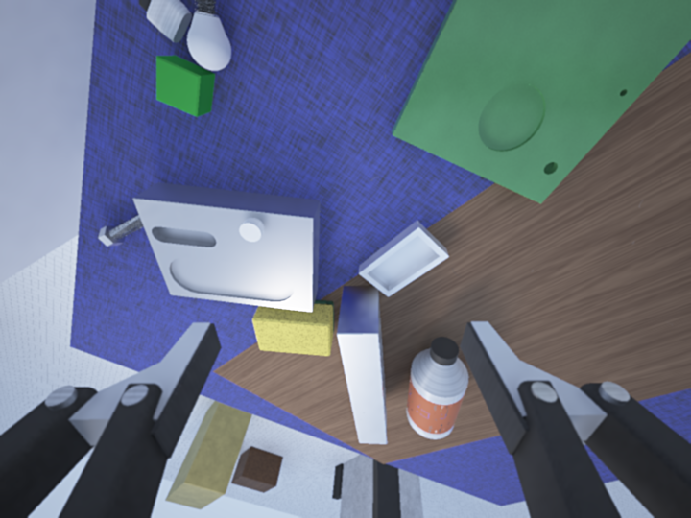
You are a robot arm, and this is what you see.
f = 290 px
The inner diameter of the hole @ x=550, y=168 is 1 cm.
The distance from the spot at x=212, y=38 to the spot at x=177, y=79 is 4 cm.
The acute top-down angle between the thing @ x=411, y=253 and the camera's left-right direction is 47°.
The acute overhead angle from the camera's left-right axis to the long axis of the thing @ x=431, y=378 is 86°.
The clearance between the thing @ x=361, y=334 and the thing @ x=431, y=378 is 3 cm.
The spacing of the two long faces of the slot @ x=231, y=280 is 5 cm.
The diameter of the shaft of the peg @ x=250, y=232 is 2 cm.
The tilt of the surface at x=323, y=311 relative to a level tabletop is 90°.
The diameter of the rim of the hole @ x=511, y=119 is 4 cm.
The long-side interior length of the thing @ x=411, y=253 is 7 cm.
